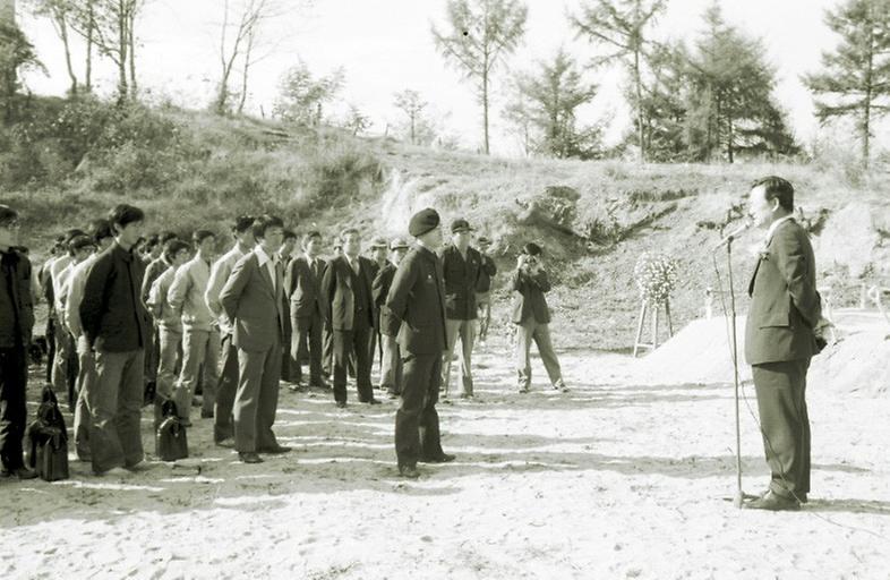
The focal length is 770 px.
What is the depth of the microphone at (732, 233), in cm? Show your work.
Edges: (713, 250), (751, 221)
True size across the line of sight ~ 31.0 cm
Size in the image = sqrt((751 - 713)**2 + (250 - 221)**2) = 48 px
Depth = focal length * true size / size in the image = 770 * 31.0 / 48 = 497.3 cm
